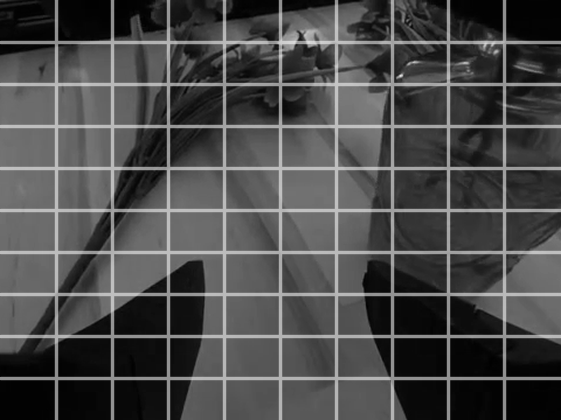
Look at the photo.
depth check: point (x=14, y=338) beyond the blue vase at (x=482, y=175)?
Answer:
Yes
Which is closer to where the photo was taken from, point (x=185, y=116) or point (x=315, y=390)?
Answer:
Point (x=315, y=390)
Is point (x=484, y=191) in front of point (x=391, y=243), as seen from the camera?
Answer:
Yes
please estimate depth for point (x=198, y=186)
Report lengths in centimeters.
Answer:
19.8 centimeters
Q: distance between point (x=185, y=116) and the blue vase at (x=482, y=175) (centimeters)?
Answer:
16.0 centimeters
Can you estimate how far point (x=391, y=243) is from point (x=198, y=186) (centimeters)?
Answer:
10.2 centimeters
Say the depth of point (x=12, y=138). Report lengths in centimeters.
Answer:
21.9 centimeters
